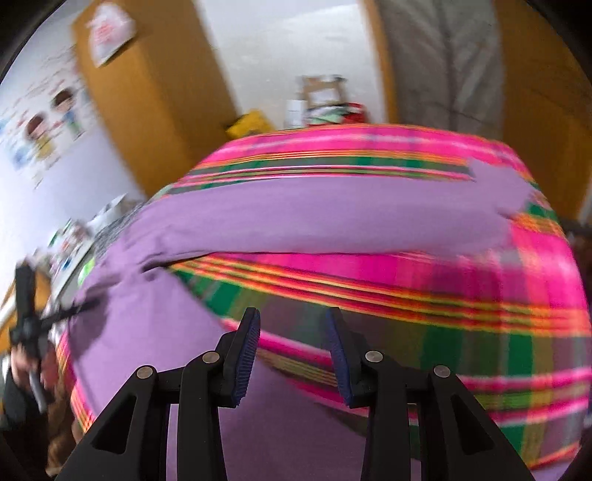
farther from camera: the plaid at pixel <481, 307> or the purple fabric at pixel <155, 326>? Reply in plain English.
=> The purple fabric lies farther out.
What's the depth of the point at <427, 293> in this frame? A rough figure will do. Reply in plain English.
=> The camera is 0.16 m from the point at <427, 293>.
Estimate the distance between the camera and the point at <142, 101>. A rough figure will do. Reply in plain English.
=> Close to 0.78 m.
How much distance separates the camera from the point at <474, 232>? A rough figure will do. Reply in plain English.
=> Approximately 0.17 m.
From the camera's point of view, is the point at <353, 92> more than 1.6 m away?
=> No
How far away does the point at <432, 134> sit from the point where this was shot? A rough figure will do. Reply in plain English.
=> The point at <432, 134> sits about 0.36 m away.
